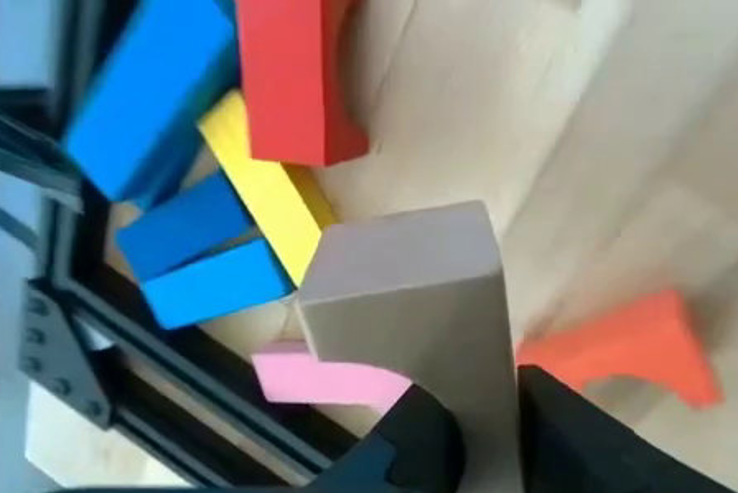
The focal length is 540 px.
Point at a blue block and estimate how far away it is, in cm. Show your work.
Pixel: (234, 281)
Edge pixels: (206, 257), (228, 314)
Span in the image = √((228 − 206)² + (314 − 257)²) = 61 px
Physical span ≈ 2.5 cm
Depth = focal length × physical span / span in the image = 540 × 2.5 / 61 = 22.1 cm
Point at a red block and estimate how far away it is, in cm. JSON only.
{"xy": [303, 132], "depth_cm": 16.4}
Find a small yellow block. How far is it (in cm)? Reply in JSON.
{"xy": [279, 188], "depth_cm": 19.0}
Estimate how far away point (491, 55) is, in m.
0.164
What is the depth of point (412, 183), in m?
0.189
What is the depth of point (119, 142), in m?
0.190
